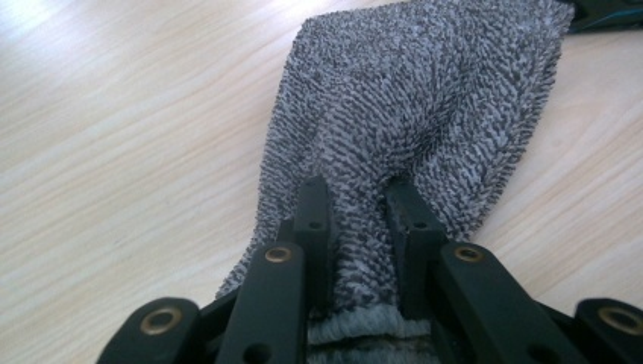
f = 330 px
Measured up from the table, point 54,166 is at 0.0 cm.
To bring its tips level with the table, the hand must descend 3.0 cm.
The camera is 13.8 cm above the table.
